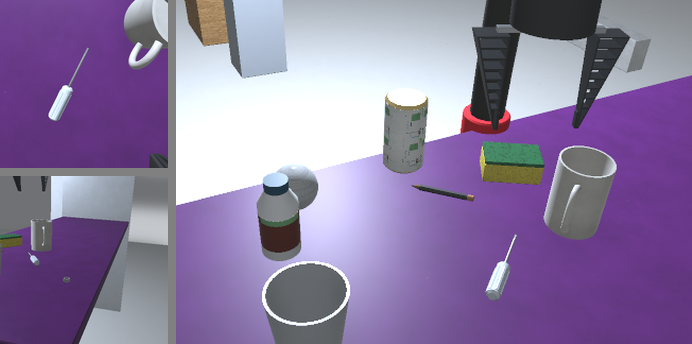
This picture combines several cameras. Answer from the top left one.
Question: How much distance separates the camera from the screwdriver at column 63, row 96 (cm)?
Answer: Somewhere near 29.0 centimetres.

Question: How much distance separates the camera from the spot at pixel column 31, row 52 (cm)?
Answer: Somewhere near 29.4 centimetres.

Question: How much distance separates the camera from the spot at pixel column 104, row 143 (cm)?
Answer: Somewhere near 32.7 centimetres.

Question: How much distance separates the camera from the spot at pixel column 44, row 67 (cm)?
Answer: Somewhere near 29.9 centimetres.

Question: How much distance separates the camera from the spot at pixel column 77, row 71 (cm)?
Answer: Somewhere near 29.1 centimetres.

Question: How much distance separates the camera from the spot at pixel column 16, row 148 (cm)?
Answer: Somewhere near 32.1 centimetres.

